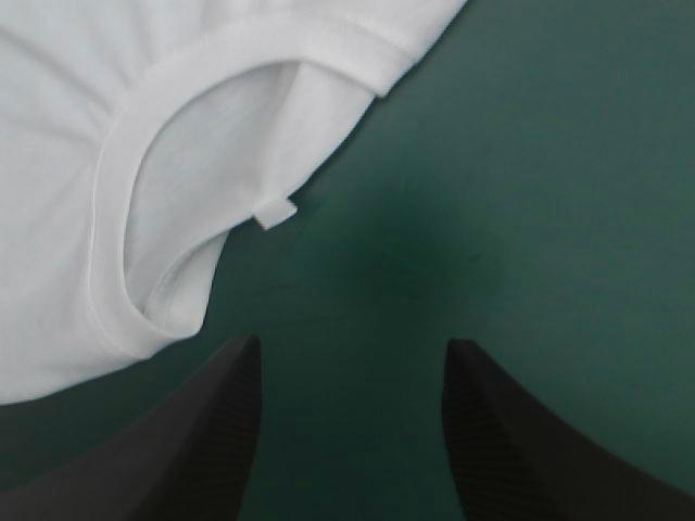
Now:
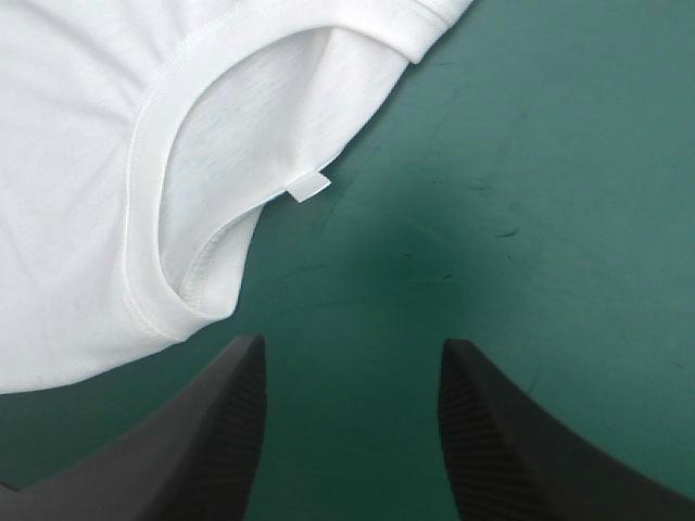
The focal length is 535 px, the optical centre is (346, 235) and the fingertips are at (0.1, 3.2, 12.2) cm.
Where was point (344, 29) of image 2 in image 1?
[312, 63]
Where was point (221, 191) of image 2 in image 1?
[187, 214]
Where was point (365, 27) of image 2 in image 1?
[333, 62]
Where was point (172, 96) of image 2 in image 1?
[139, 119]
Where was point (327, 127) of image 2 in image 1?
[294, 155]
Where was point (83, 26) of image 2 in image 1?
[49, 48]
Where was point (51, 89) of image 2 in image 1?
[16, 109]
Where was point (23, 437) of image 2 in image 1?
out of view
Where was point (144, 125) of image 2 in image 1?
[111, 147]
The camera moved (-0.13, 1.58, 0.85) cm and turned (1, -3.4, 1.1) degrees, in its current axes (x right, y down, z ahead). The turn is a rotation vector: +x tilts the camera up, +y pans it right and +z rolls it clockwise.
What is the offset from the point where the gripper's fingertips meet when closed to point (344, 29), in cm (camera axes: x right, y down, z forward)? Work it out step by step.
Match in image 1: (312, 63)
Lens distortion: small
With the camera's turn undone = (312, 63) rotated by (-1, 3.4, -1.1) degrees = (341, 74)
Shift in y = 74 - 29 = 45 px
Pixels from centre = 74 - 235 = -161 px
Depth = (focal length * move down - pixels from centre * move ahead) / shift = (535 * 1.58 - (-161) * 0.85) / 45 = (845.3 - (-136.85)) / 45 = 982.15 / 45 = 21.8 cm
Right of the camera = (x - centre x) * depth / focal length = (344 - 346) * 21.8 / 535 = -0.1 cm
Down from the camera = (y - centre y) * depth / focal length = (29 - 235) * 21.8 / 535 = -8.4 cm
Offset = (right, down, depth) - fingertips = (-0.1, -8.4, 21.8) - (0.1, 3.2, 12.2) = (-0.2, -11.6, 9.6) cm
Would closing now pinch that exact spot? no
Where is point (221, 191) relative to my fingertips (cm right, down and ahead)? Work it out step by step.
Match in image 1: (187, 214)
Lens distortion: small
With the camera's turn undone = (187, 214) rotated by (-1, 3.4, -1.1) degrees = (221, 226)
Shift in y = 226 - 191 = 35 px
Pixels from centre = 226 - 235 = -9 px
Depth = (focal length * move down - pixels from centre * move ahead) / shift = (535 * 1.58 - (-9) * 0.85) / 35 = (845.3 - (-7.65)) / 35 = 852.95 / 35 = 24.4 cm
Right of the camera = (x - centre x) * depth / focal length = (221 - 346) * 24.4 / 535 = -5.7 cm
Down from the camera = (y - centre y) * depth / focal length = (191 - 235) * 24.4 / 535 = -2.0 cm
Offset = (right, down, depth) - fingertips = (-5.7, -2.0, 24.4) - (0.1, 3.2, 12.2) = (-5.8, -5.2, 12.2) cm
Would closing now pinch that exact spot? no
